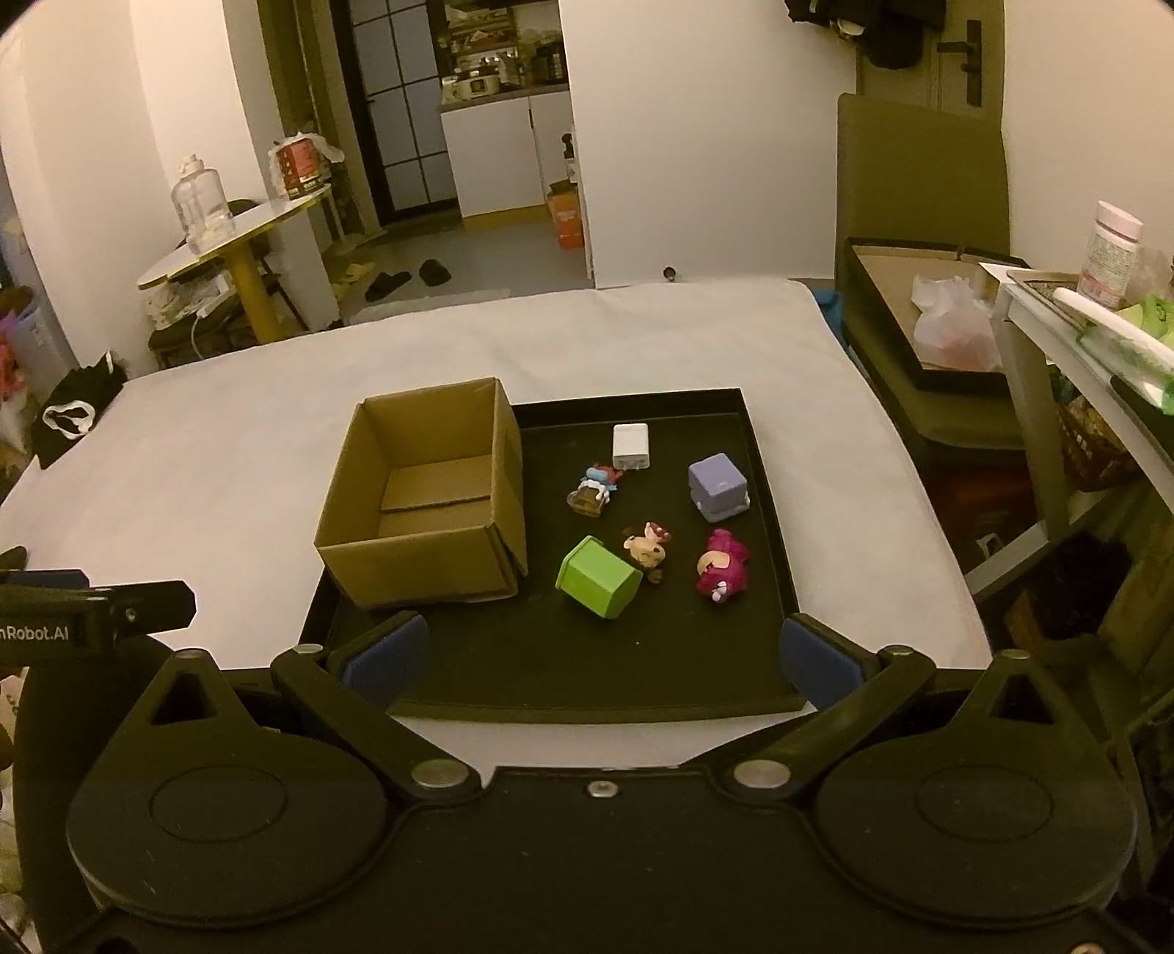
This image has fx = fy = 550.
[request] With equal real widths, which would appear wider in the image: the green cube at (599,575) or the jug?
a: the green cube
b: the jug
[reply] a
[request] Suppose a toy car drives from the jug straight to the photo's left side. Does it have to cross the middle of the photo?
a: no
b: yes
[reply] a
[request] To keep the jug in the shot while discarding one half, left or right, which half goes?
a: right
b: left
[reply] a
